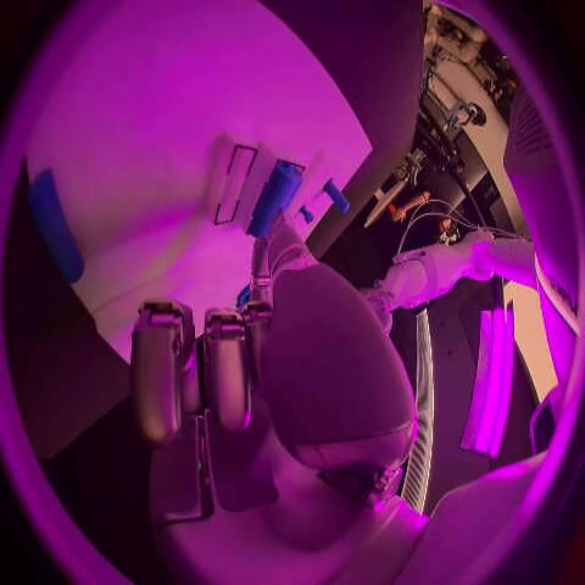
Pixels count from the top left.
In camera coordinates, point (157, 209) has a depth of 8.3 centimeters.
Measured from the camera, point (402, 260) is 35.2 centimeters away.
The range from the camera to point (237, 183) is 10.7 centimeters.
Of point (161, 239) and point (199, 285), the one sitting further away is point (199, 285).
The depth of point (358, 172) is 29.5 centimeters.
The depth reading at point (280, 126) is 10.5 centimeters.
